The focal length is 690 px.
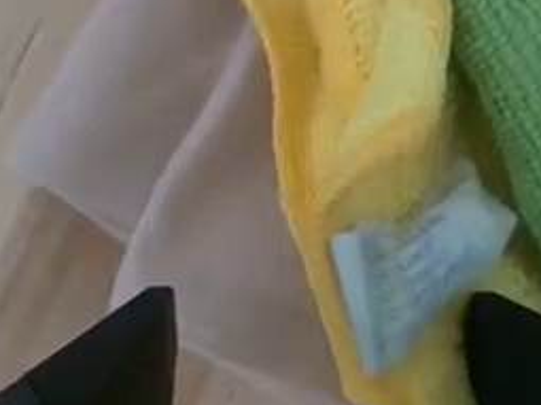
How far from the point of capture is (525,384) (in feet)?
0.28

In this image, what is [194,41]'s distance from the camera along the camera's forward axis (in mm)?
138

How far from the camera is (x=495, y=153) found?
4.11 inches

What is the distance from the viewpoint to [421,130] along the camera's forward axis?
0.10m

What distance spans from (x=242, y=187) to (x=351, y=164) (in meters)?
0.04

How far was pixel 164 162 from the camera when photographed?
0.464 ft

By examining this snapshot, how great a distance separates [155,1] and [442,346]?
87 millimetres

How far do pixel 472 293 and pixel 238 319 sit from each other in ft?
0.18

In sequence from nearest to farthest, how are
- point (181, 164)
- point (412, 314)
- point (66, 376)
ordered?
1. point (66, 376)
2. point (412, 314)
3. point (181, 164)

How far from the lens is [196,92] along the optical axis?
14.0cm

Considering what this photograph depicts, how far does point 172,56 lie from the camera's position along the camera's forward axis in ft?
0.46

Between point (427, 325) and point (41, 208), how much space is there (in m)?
0.09

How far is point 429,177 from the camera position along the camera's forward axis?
99 millimetres

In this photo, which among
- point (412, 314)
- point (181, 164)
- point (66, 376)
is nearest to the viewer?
point (66, 376)

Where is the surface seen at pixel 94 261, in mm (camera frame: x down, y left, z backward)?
(13, 38, -147)

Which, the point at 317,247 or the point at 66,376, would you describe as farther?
the point at 317,247

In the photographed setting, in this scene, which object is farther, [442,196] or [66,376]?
[442,196]

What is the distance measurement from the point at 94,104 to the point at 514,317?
92mm

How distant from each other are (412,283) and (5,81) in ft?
0.30

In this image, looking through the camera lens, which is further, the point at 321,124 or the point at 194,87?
the point at 194,87

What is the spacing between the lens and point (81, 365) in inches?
2.95

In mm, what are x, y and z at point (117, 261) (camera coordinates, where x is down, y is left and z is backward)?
(13, 33, -147)

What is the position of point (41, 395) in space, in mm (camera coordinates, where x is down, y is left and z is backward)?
(19, 23, -68)
